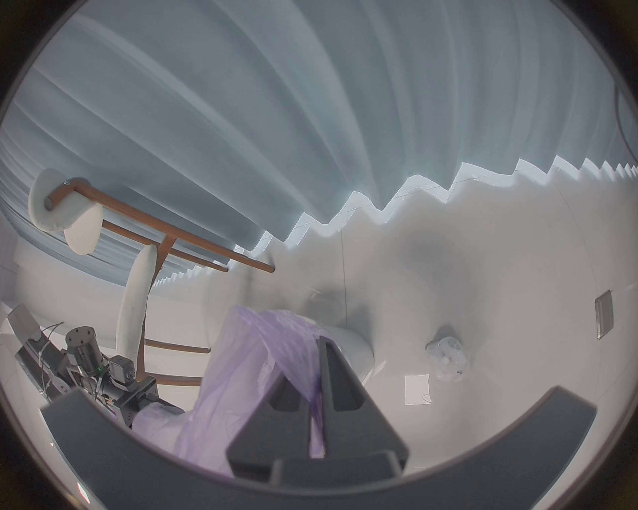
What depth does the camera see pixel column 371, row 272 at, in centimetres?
Its depth is about 48.9cm.
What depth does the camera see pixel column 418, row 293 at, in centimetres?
Its depth is about 40.3cm.
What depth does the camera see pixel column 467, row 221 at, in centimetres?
Its depth is about 39.5cm.
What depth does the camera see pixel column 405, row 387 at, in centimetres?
Its depth is about 32.9cm.
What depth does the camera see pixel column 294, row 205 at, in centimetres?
Its depth is about 61.3cm.
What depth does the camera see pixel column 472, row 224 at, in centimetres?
Its depth is about 38.5cm.
